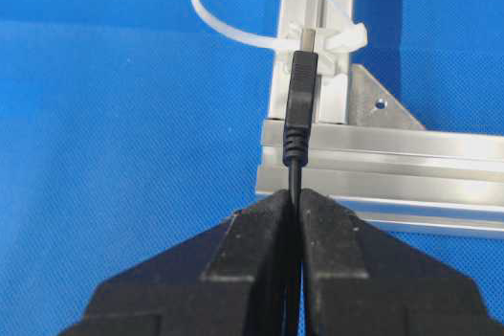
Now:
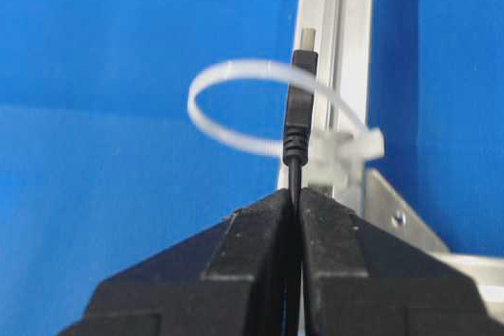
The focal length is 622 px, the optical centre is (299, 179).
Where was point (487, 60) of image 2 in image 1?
out of view
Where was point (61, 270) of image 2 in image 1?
[80, 160]
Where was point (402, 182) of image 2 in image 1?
[387, 81]
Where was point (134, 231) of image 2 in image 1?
[144, 126]
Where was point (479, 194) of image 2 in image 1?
[457, 90]
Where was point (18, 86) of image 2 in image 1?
[34, 3]
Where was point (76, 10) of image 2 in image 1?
out of view
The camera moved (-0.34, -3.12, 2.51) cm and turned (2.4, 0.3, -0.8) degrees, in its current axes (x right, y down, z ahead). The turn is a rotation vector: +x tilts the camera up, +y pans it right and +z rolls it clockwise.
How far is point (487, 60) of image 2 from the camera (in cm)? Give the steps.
Match in image 1: out of view, so can't triangulate
Depth by eye ≈ 26.9 cm
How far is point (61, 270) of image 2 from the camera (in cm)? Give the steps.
Match in image 1: (80, 160)
Lens distortion: small
Without the rotation = (80, 160) rotated by (-2.4, -0.3, 0.8) degrees = (77, 183)
Shift in y = 183 - 270 = -87 px
Pixels from centre = 183 - 179 = 4 px
Depth = (focal length · move down - pixels from centre · move ahead) / shift = (622 · (-3.12) - 4 · 2.51) / (-87) = (-1940.64 - 10.04) / (-87) = -1950.68 / (-87) = 22.4 cm
